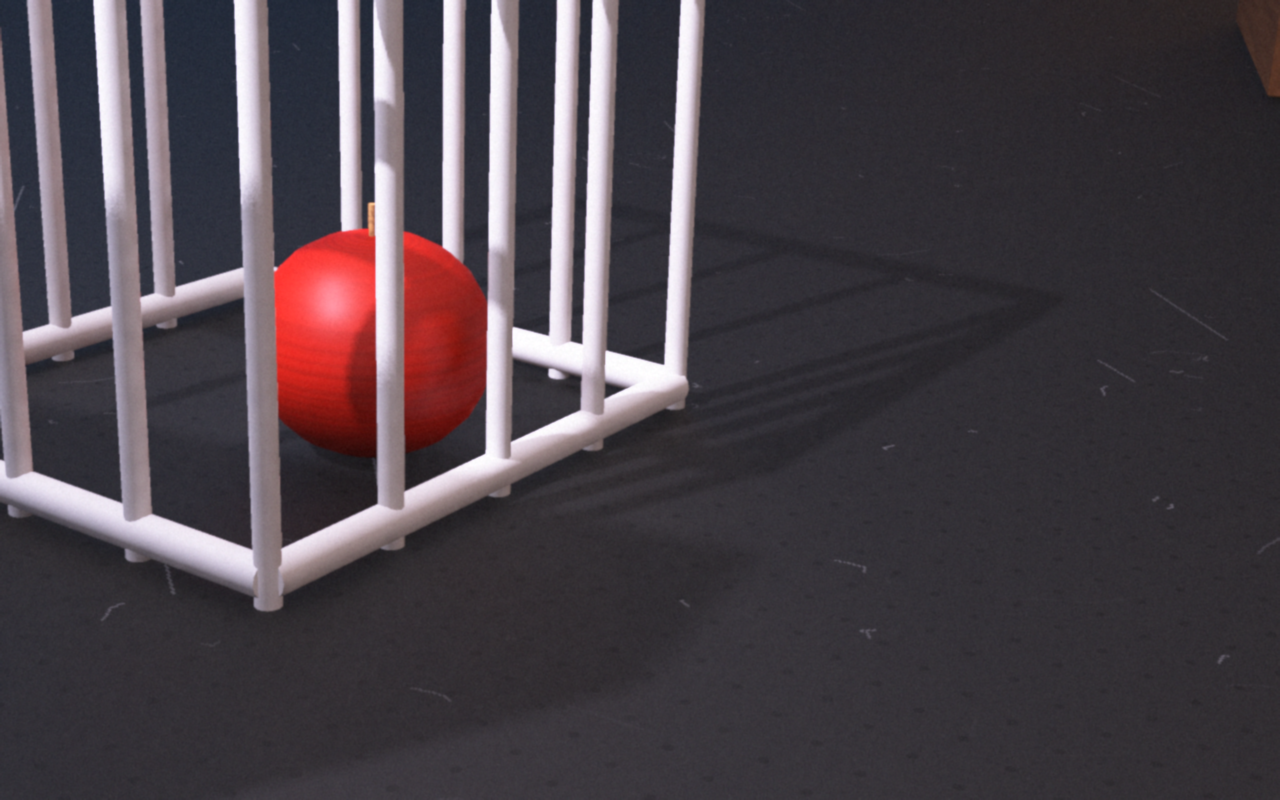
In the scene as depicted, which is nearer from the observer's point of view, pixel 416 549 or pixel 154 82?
pixel 416 549

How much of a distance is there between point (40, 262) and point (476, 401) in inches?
11.26

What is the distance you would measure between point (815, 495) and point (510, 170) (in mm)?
141

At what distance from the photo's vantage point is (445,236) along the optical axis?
2.342 feet

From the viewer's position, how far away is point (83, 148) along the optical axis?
101.2 centimetres

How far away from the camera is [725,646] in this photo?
510mm

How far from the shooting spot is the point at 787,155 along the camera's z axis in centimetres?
106.1

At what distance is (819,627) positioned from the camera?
522mm

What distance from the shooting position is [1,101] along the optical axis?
53.0cm

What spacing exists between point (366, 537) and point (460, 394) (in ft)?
0.250

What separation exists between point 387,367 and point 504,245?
57 mm

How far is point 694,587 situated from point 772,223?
40.6cm

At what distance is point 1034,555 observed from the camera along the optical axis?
572 mm

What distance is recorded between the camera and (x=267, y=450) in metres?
0.503

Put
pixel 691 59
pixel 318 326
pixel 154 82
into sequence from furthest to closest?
1. pixel 154 82
2. pixel 691 59
3. pixel 318 326

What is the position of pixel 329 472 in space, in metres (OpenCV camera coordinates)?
(-0.098, 0.023, 0.611)

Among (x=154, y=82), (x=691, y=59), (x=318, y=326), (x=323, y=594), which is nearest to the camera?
(x=323, y=594)

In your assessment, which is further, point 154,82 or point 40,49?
point 154,82

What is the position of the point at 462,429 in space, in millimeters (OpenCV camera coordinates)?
(-60, 10, 651)

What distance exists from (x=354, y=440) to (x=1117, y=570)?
23.3 centimetres

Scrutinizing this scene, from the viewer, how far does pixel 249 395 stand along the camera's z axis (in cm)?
49.9

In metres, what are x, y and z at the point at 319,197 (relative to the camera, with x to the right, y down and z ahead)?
(-0.155, -0.098, 0.935)

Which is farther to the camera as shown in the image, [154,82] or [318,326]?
[154,82]
